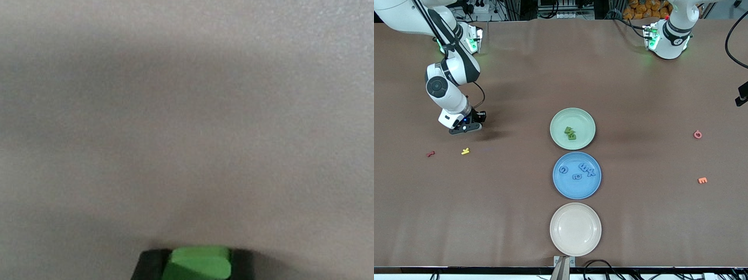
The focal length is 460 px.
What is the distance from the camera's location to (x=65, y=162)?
155 mm

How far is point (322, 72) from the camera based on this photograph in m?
0.139

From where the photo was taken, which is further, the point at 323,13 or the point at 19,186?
the point at 19,186

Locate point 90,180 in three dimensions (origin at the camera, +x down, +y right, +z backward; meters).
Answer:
(0.013, -0.032, -0.156)

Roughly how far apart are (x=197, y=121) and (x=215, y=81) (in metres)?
0.014

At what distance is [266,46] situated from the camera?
5.48 inches

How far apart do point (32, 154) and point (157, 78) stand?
0.050m

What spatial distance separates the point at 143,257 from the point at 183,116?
50 millimetres

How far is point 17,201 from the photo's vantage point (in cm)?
16.1

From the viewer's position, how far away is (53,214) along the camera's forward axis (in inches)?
6.31

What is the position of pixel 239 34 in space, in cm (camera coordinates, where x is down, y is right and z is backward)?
(-3.3, 1.7, -13.9)

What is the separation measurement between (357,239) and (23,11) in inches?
5.20

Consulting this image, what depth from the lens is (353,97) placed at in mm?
140

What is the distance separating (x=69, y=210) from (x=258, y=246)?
2.57 inches

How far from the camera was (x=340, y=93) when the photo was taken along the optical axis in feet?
0.459

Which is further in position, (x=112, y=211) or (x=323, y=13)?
(x=112, y=211)

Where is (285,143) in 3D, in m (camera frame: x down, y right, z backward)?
(0.001, 0.032, -0.146)

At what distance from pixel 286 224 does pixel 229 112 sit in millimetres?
42

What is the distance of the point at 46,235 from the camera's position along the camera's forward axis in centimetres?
16.3

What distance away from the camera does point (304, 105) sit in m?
0.142
